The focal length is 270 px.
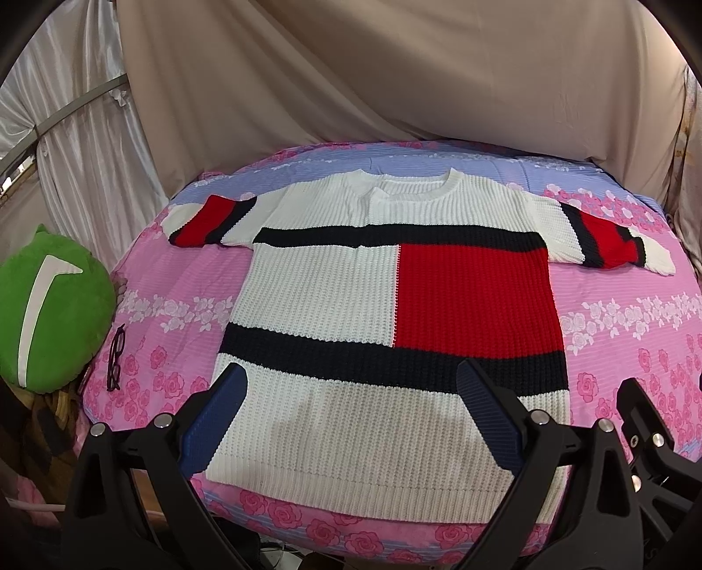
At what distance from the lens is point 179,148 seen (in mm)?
605

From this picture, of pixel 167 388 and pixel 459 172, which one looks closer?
pixel 167 388

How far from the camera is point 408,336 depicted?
0.293m

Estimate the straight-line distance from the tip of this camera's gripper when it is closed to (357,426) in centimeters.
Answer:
14.8

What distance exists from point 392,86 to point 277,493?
72.9cm

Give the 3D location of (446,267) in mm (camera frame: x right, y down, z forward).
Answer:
(129, -24, 345)

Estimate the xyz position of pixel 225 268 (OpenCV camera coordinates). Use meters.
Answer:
(-0.208, -0.029, 0.415)

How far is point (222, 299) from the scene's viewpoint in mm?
372

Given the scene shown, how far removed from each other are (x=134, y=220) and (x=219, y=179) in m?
0.286

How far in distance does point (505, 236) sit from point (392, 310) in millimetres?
225

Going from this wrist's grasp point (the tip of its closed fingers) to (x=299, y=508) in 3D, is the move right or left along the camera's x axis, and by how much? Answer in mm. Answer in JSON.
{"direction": "left", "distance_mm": 47}

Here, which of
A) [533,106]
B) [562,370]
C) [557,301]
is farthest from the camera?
[533,106]

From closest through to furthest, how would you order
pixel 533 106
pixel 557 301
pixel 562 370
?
pixel 562 370 → pixel 557 301 → pixel 533 106

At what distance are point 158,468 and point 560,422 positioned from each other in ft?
1.056

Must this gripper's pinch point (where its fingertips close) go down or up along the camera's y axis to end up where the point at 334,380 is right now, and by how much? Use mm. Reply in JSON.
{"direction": "down", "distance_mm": 66}

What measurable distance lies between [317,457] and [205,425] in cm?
19.1

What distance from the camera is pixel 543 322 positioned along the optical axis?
265 mm

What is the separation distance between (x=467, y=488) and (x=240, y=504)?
0.727ft

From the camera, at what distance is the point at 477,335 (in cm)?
27.7

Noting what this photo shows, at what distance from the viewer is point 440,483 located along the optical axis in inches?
7.32

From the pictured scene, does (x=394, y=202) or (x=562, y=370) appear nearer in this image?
(x=562, y=370)

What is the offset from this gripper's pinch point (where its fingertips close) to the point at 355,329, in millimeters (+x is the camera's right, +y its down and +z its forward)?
(6, 16, 179)

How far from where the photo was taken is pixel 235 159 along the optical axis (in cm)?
71.8

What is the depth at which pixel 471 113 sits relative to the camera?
1.565 ft

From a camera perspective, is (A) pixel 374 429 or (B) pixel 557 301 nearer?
(A) pixel 374 429

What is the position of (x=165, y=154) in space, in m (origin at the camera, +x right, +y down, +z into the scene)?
(-0.534, -0.379, 0.576)

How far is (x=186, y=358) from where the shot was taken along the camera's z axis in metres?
0.313
